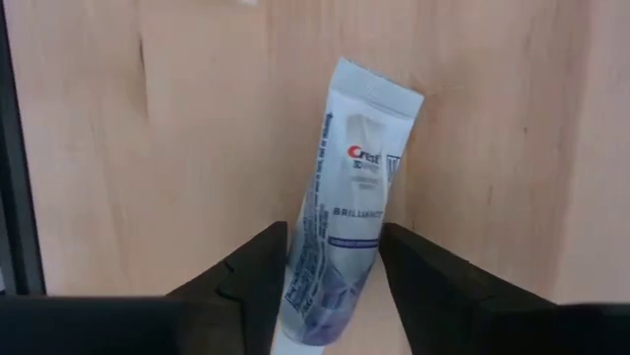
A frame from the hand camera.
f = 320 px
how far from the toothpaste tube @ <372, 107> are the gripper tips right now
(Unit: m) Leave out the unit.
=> 0.046
